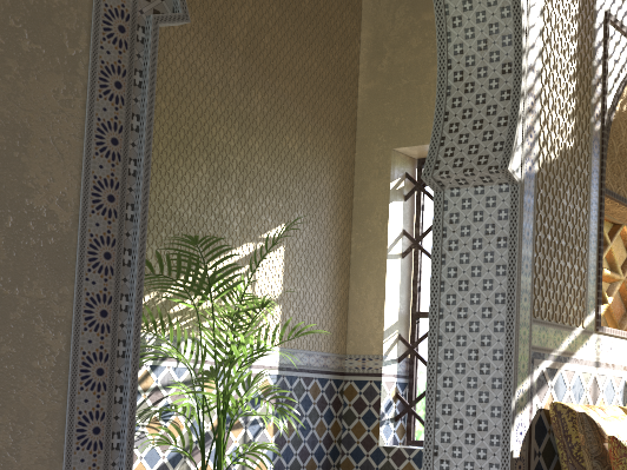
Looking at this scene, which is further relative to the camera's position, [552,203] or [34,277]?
[552,203]

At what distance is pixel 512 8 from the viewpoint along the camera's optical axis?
293 inches

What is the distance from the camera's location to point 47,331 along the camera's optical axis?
4.08 m

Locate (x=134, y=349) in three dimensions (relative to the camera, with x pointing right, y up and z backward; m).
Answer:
(-0.74, -0.48, -4.36)

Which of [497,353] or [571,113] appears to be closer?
[497,353]

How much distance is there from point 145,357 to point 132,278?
6853 millimetres

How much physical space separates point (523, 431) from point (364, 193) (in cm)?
746

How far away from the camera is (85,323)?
4213 millimetres

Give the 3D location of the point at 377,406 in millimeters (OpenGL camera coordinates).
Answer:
(847, -2275, -13669)

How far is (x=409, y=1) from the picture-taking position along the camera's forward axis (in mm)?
14409

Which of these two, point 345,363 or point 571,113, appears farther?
point 345,363

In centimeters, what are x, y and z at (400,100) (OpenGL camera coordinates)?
(117, 180, -1424)

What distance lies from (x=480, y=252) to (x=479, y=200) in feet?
1.23

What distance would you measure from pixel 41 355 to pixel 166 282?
24.9 ft

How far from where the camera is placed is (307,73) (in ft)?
45.3

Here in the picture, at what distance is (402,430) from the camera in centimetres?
1402

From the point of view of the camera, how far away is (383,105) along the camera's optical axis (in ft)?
47.2

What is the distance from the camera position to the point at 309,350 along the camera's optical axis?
1351cm

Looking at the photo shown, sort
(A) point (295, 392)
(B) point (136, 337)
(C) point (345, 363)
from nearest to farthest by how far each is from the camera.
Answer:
(B) point (136, 337), (A) point (295, 392), (C) point (345, 363)

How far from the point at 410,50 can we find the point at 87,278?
10603 millimetres

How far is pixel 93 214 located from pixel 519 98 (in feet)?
12.9

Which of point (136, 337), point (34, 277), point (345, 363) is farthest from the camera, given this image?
point (345, 363)

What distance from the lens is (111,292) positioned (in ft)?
14.2
